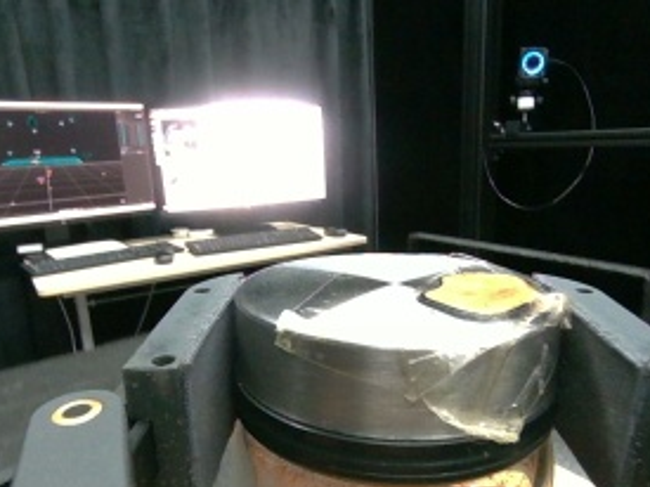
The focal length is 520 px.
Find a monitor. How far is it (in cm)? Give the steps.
Pixel: (41, 164)
Edges: (30, 102), (40, 223)
Apparent span = √((40 − 30)² + (223 − 102)²) = 121 px
Actual span ≈ 36.0 cm
Depth = focal length × actual span / apparent span = 520 × 36.0 / 121 = 154.7 cm
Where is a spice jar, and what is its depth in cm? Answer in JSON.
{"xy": [395, 343], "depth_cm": 7.1}
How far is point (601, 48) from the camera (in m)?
1.219
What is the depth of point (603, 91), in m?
1.234
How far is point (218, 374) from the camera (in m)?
0.083
